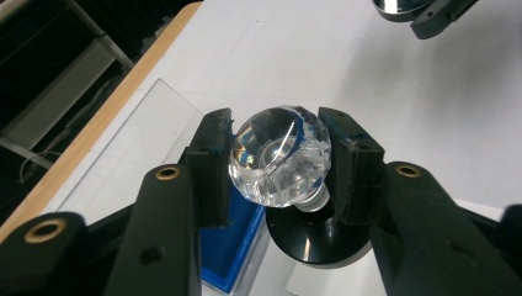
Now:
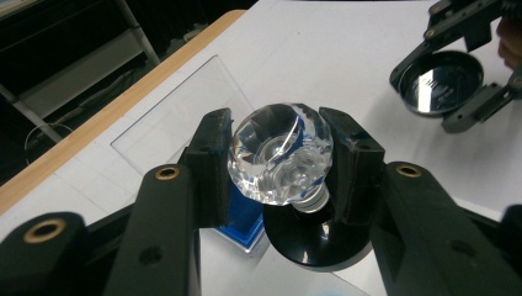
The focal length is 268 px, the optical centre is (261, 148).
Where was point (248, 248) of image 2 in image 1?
[229, 292]
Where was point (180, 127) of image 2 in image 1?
[136, 168]
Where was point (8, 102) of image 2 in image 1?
out of view
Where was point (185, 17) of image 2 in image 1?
[152, 13]
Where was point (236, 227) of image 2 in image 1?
[215, 270]
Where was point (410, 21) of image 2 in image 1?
out of view
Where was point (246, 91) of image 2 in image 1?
[211, 100]
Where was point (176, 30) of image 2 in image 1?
[146, 28]
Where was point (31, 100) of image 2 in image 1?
[14, 134]
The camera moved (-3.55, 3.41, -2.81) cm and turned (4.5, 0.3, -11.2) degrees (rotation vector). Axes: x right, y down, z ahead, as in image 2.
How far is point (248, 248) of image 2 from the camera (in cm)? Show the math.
In image 1: (229, 292)
Lens distortion: small
Corrected for the turn = (229, 292) rotated by (-4.5, -0.3, 11.2) degrees = (195, 311)
Parallax in y = 311 - 248 = 63 px
Pixels from centre = 311 - 148 = 163 px
Depth = (focal length · move down - pixels from centre · move ahead) / parallax = (268 · 3.41 - 163 · (-2.81)) / 63 = (913.88 - (-458.03)) / 63 = 1371.91 / 63 = 21.8 cm
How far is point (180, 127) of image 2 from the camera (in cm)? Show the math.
In image 1: (136, 168)
Lens distortion: small
Corrected for the turn = (136, 168) rotated by (-4.5, -0.3, 11.2) degrees = (130, 164)
Parallax in x = 130 - 180 = -50 px
Pixels from centre = 130 - 261 = -131 px
Depth = (focal length · move right - pixels from centre · move ahead) / parallax = (268 · (-3.55) - (-131) · (-2.81)) / (-50) = (-951.4 - 368.11) / (-50) = -1319.51 / (-50) = 26.4 cm
